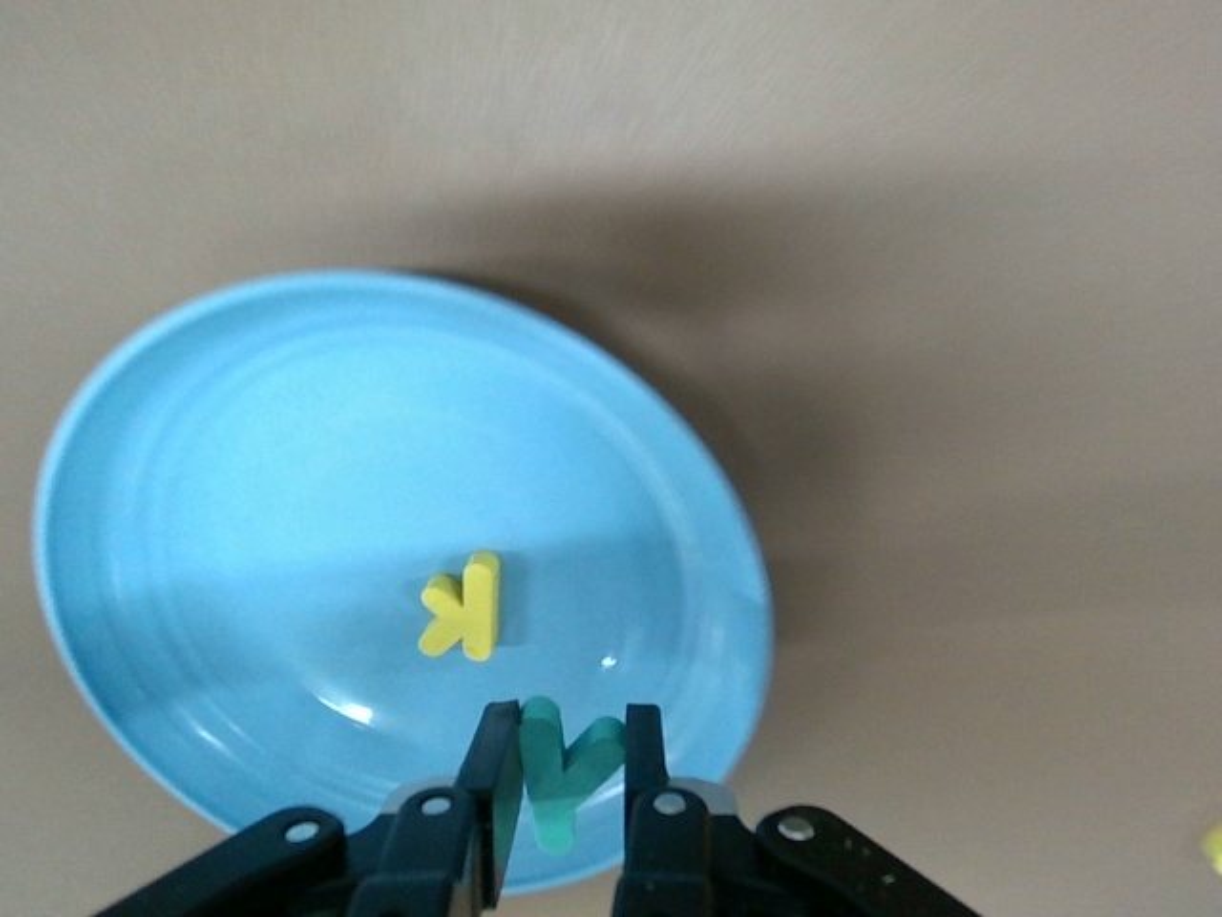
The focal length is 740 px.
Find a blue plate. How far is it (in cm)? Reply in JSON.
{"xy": [308, 444], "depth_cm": 20.1}
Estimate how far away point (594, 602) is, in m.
0.215
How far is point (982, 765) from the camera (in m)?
0.242
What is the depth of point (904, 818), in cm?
25.2
